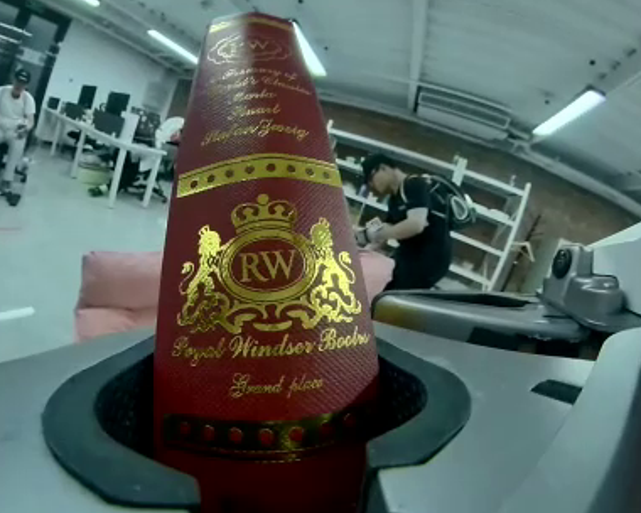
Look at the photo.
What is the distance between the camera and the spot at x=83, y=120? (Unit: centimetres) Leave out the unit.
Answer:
203.7
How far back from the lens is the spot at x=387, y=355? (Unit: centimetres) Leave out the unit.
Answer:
9.4
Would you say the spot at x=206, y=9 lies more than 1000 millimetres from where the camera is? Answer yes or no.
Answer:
Yes.
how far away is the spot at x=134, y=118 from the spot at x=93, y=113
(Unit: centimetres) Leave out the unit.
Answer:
87.9
